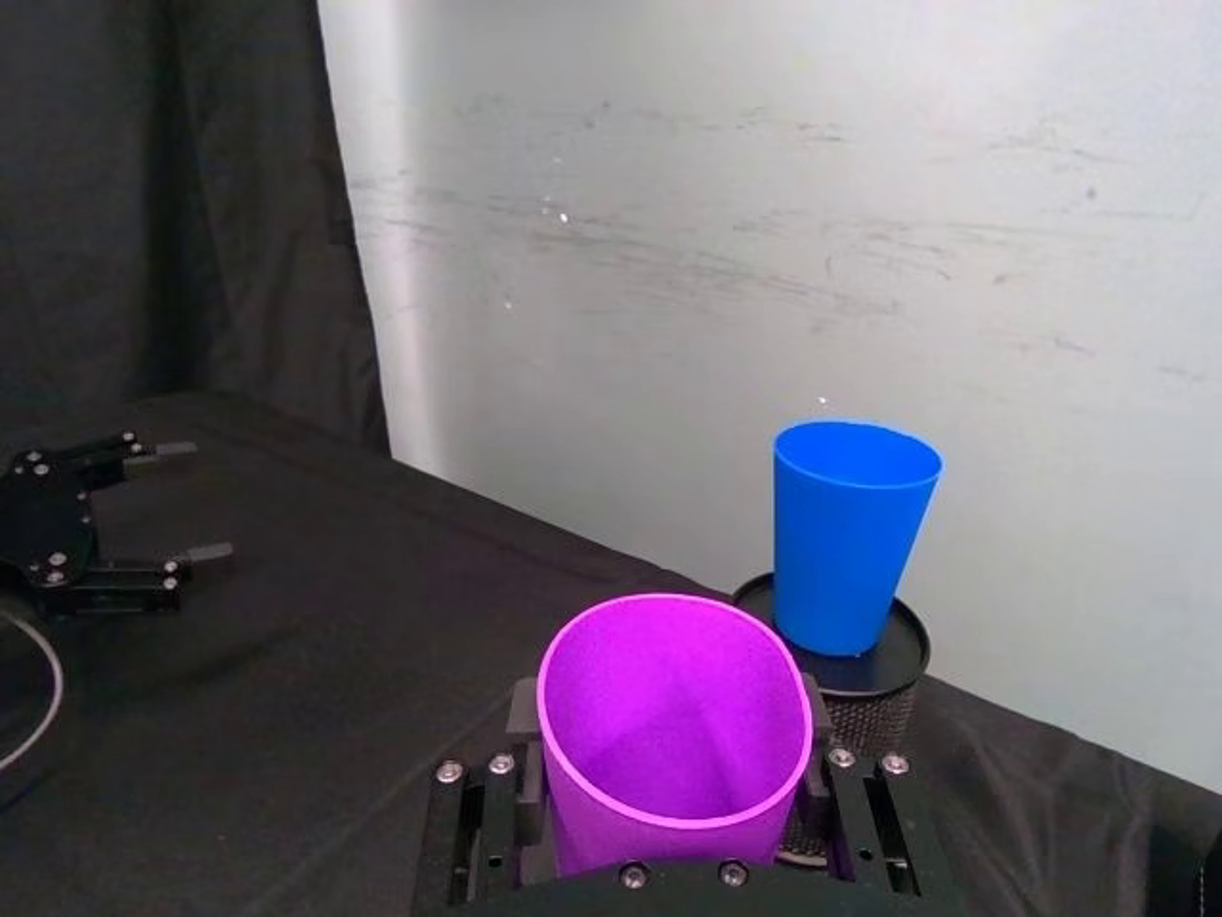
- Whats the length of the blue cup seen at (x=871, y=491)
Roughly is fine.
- 96 mm
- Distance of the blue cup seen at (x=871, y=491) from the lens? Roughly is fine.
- 262 mm
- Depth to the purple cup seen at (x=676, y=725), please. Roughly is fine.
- 172 mm
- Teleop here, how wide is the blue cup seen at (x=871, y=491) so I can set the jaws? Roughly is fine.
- 51 mm
